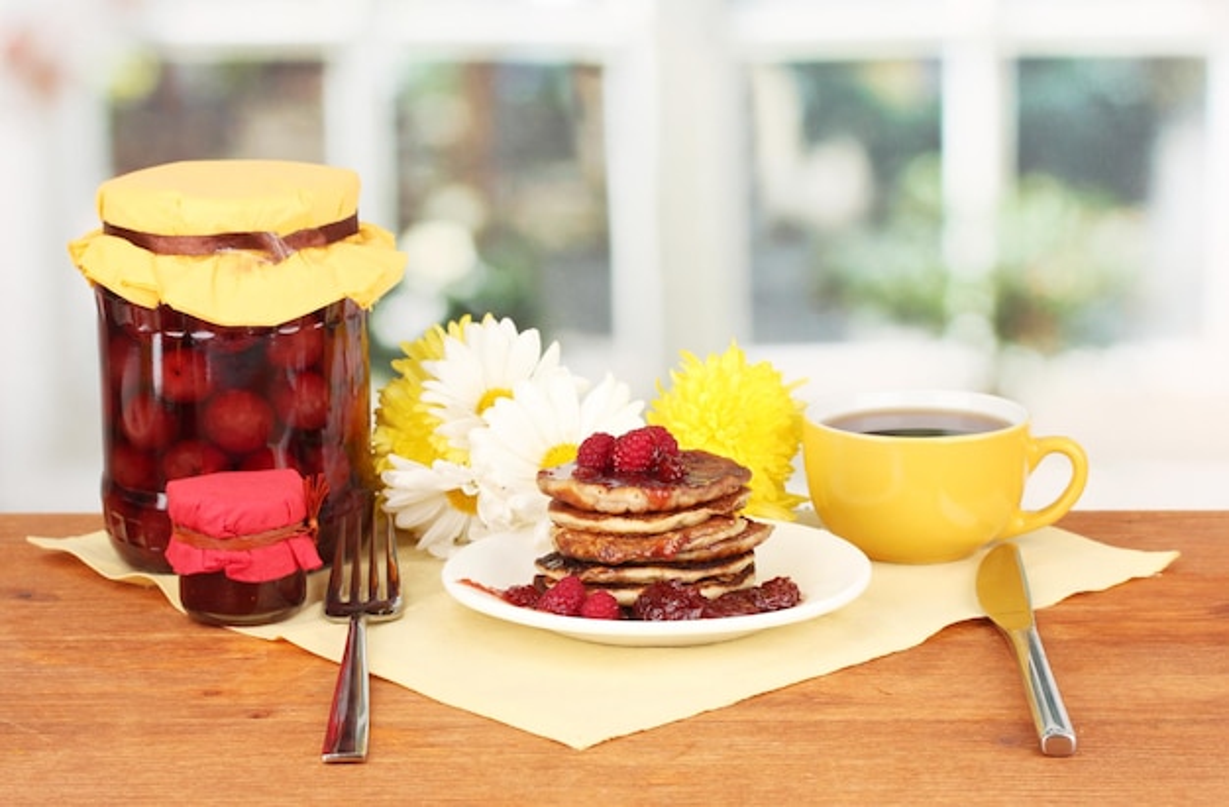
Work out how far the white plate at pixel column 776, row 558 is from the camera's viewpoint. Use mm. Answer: 1174 millimetres.
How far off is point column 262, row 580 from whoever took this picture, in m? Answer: 1.133 metres.
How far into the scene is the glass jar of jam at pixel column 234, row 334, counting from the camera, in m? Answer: 1.166 metres.
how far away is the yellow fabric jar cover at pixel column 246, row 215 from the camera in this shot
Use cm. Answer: 115.5 centimetres.
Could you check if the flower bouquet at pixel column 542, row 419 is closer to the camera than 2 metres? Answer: Yes.
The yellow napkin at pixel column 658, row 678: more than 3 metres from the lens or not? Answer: No.
